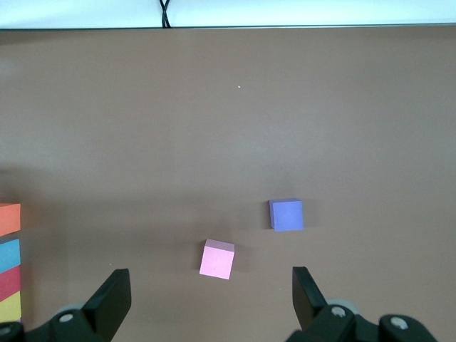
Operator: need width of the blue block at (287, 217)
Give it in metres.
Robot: Approx. 0.065 m.
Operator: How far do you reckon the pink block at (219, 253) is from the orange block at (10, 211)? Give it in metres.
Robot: Approx. 0.467 m.
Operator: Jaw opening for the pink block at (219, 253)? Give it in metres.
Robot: Approx. 0.061 m.
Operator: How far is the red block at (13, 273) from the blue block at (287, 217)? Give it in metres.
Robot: Approx. 0.616 m.
